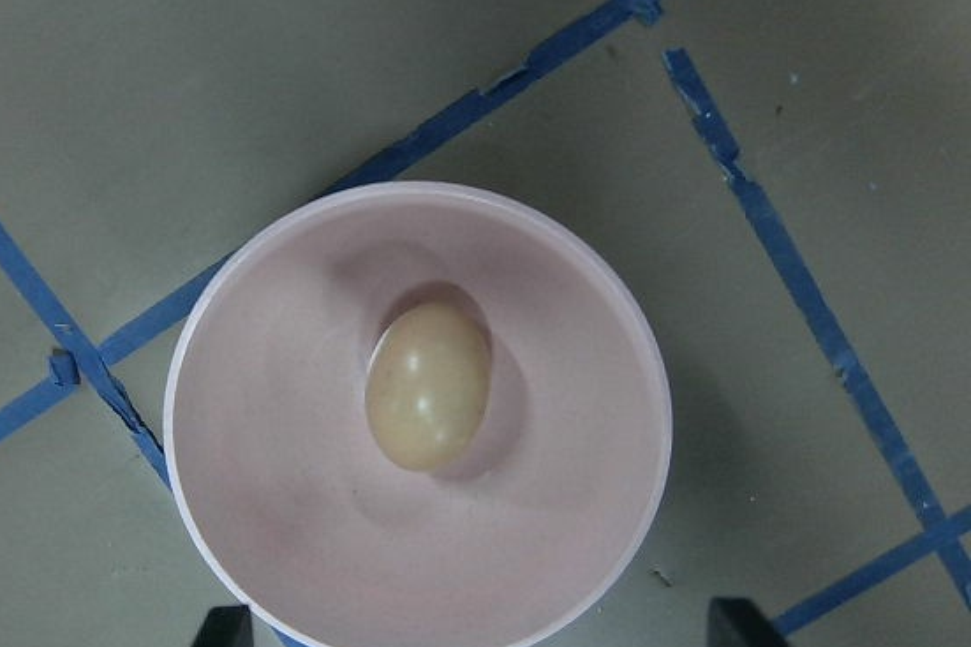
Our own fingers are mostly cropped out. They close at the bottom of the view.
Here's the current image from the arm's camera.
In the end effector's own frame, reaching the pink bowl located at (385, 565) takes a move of 2.2 centimetres left, 3.5 centimetres down and 12.1 centimetres forward.
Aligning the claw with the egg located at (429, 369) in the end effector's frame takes 0.7 centimetres left and 3.6 centimetres up.
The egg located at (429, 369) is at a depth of 26.5 centimetres.
